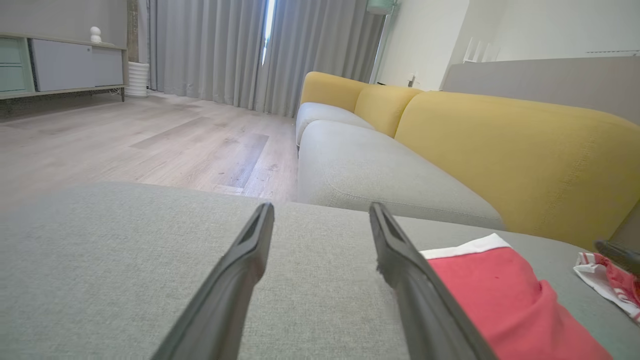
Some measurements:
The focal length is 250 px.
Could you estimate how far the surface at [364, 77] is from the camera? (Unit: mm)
That's 3408 mm.

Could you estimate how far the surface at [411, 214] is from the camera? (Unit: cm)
I'd say 63.2 cm.

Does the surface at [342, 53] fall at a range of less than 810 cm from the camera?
yes

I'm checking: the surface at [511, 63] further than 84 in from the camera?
no

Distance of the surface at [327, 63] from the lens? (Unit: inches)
Approximately 129.7 in.

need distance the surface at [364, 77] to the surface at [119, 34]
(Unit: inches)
It comes to 112.5 in.

